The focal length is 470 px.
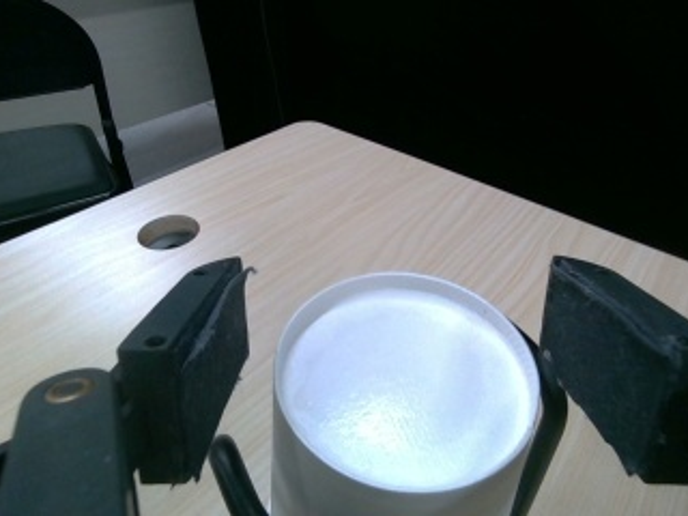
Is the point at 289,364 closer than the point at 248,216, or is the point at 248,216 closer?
the point at 289,364

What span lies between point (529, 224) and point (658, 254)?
0.103 meters

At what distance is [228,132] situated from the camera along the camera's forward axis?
141.9 cm

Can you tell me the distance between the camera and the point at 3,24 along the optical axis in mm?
667

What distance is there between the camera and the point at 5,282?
34.0 cm

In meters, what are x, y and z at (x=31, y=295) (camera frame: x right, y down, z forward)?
(-0.221, 0.027, 0.330)

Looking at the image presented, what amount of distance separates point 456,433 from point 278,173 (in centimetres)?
40.5

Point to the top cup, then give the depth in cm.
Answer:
(407, 379), 10.5 cm

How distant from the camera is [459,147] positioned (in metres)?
1.115

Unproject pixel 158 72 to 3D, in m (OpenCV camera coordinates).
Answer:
(-0.589, -0.589, 1.478)

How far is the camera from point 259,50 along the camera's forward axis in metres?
1.315

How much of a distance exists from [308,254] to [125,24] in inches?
52.30

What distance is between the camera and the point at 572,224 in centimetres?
40.8

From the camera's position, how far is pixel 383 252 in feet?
1.223

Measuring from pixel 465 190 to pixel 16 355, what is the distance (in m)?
0.380

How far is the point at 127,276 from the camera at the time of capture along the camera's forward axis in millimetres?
347

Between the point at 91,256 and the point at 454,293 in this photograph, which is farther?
the point at 91,256

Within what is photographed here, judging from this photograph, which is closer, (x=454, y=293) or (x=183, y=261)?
(x=454, y=293)
